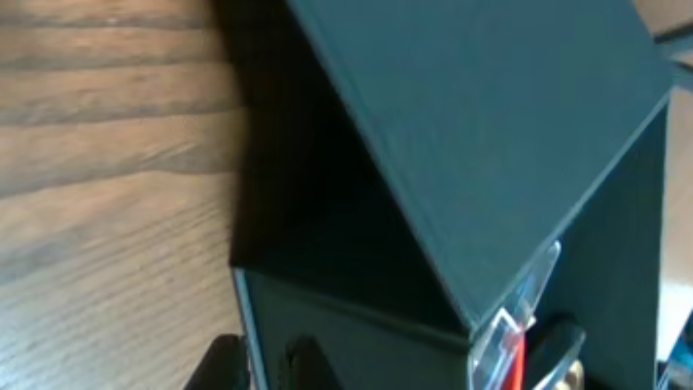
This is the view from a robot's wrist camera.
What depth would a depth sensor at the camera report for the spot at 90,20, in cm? 15.1 centimetres.
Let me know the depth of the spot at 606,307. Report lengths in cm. 35.4 centimetres.
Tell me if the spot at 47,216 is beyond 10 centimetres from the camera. Yes.
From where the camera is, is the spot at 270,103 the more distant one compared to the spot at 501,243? Yes.
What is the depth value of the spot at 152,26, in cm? 16.6 centimetres.
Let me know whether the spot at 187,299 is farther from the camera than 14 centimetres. Yes.
